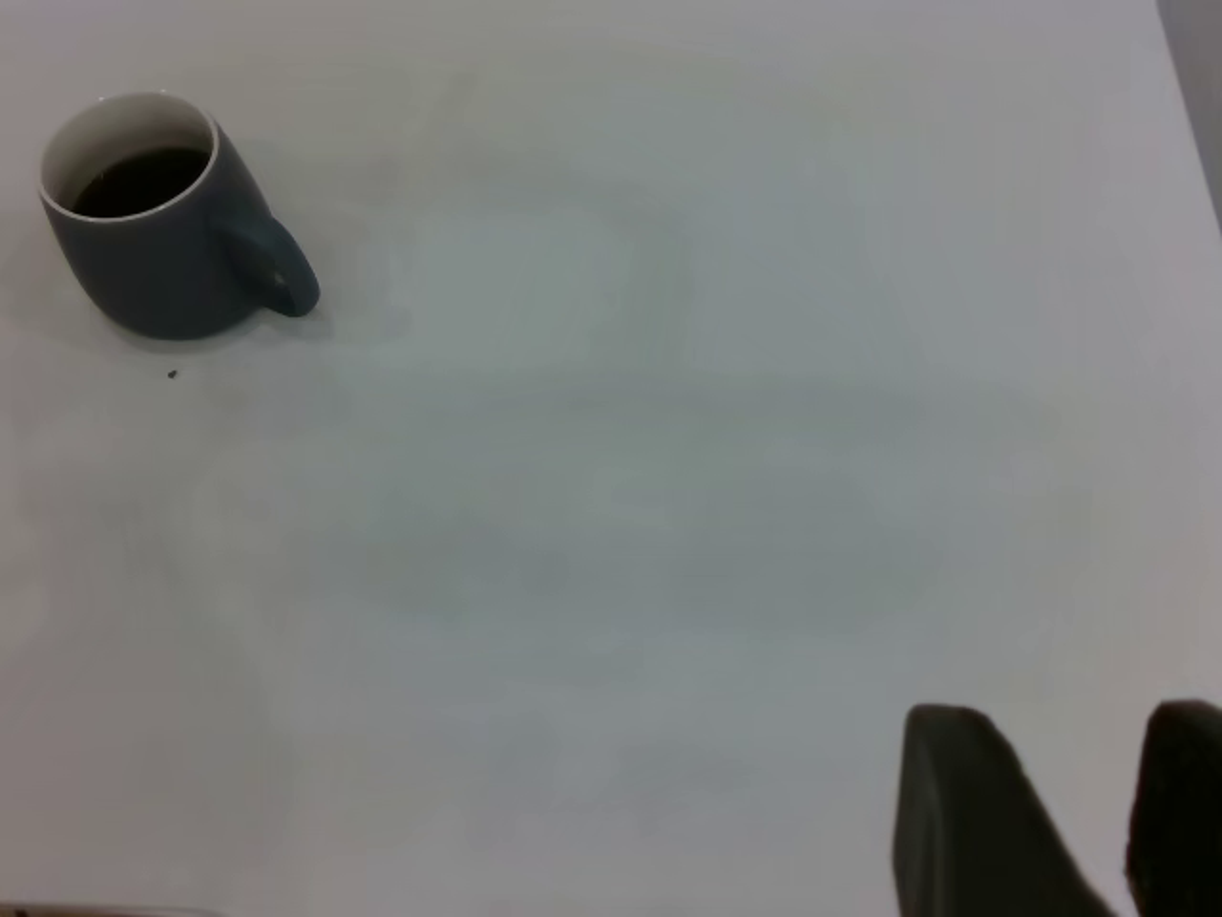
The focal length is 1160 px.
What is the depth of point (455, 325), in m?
0.58
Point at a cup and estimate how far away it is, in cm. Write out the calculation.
Position in the image: (163, 258)
Endpoints: (83, 285), (251, 175)
Size in pixels = √((251 − 83)² + (285 − 175)²) = 201 px
Actual size ≈ 9.6 cm
Distance from the camera = focal length × actual size / size in pixels = 1160 × 9.6 / 201 = 55.4 cm
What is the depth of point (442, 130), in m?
0.64
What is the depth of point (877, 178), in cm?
62.7
